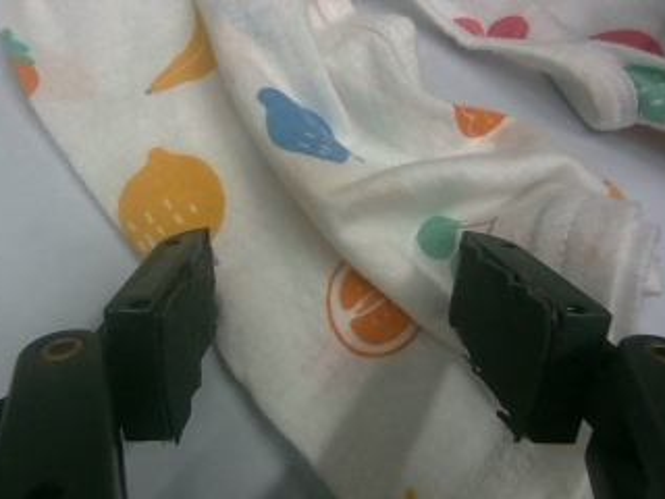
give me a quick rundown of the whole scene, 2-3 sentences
A dark two-jaw gripper is positioned over a crumpled piece of white fabric with colourful prints. The fabric lies on a plain pale surface. More printed white fabric is visible at the top right.
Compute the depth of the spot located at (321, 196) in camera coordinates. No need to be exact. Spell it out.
Eleven centimetres
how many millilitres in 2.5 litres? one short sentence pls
2.5 litres is 2500 millilitres.
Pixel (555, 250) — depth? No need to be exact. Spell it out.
Nine centimetres
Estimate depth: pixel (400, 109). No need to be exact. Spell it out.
Thirteen centimetres
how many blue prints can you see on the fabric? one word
One
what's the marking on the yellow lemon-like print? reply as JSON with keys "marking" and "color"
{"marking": "short dashes", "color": "white"}
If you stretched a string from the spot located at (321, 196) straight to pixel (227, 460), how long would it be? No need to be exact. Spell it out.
Seven centimetres
